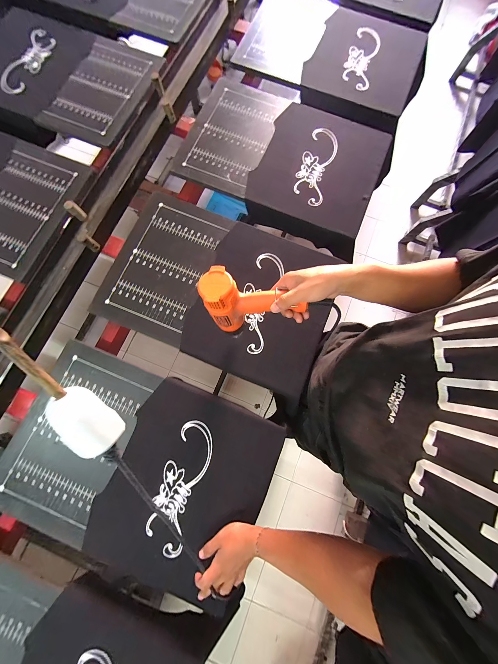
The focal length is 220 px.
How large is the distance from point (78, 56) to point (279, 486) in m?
2.116

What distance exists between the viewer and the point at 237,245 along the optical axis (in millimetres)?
646

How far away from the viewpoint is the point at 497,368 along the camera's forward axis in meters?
0.188

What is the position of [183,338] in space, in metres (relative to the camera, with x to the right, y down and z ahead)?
(-0.173, 0.016, 0.594)

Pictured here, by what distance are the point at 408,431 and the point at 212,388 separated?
0.440 meters

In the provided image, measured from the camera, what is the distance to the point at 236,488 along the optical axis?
1.725ft

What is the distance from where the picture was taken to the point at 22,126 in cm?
73.3

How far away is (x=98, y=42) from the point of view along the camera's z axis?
2.616 feet

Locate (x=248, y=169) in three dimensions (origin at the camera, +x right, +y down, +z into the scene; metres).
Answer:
(-0.003, -0.505, 0.698)

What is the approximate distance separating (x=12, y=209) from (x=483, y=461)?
3.568 feet

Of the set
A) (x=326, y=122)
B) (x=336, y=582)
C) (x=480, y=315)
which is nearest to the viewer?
(x=480, y=315)

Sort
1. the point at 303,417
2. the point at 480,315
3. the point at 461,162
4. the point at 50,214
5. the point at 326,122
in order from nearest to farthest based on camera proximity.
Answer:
the point at 480,315
the point at 303,417
the point at 50,214
the point at 326,122
the point at 461,162

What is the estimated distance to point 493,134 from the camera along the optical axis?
40.67 inches

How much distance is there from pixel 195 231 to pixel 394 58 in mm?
969

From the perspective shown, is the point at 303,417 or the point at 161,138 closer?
the point at 303,417

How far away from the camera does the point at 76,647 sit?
18.25 inches

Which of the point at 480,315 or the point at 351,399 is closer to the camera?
the point at 480,315

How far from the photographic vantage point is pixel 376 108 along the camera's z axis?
777 mm

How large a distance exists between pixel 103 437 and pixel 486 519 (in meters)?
0.312

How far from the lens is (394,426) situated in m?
0.262

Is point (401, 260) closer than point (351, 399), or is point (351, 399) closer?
point (351, 399)

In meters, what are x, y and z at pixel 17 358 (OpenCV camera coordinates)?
(-0.163, 0.019, 0.158)

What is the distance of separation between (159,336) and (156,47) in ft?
3.504
